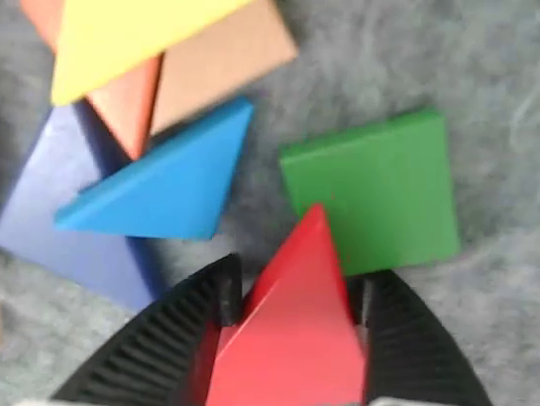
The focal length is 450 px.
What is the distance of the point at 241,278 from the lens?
11.5 cm

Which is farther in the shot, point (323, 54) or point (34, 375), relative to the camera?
point (34, 375)

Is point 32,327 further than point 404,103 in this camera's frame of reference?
Yes

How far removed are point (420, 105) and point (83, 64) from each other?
6.6 cm

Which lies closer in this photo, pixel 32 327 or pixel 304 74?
pixel 304 74

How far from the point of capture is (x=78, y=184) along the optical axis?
0.10m

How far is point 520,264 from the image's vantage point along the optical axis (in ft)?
0.37

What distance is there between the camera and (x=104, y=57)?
2.86 inches

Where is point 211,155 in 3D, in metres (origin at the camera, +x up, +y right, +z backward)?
(0.010, -0.012, -0.095)

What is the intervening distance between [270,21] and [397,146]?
36mm

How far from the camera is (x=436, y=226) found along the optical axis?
0.10 metres

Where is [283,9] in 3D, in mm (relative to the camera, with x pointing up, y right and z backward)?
(38, 3, -88)

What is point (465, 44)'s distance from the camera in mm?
89

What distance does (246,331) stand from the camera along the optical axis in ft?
0.37

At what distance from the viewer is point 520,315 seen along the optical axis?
0.402ft

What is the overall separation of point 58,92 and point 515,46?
86mm

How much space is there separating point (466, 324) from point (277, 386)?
0.181 ft
